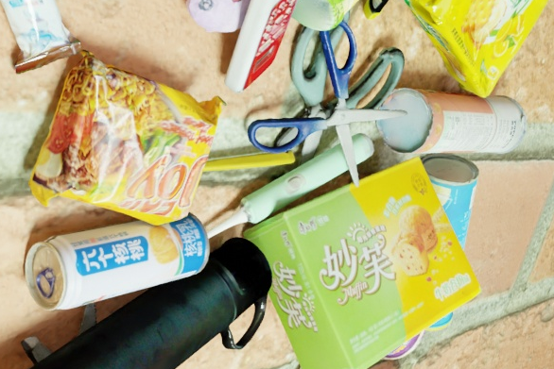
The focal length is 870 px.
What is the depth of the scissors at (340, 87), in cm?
77.9
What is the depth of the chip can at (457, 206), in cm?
103.7
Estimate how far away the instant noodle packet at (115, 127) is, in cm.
62.1
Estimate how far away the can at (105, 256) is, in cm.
65.8
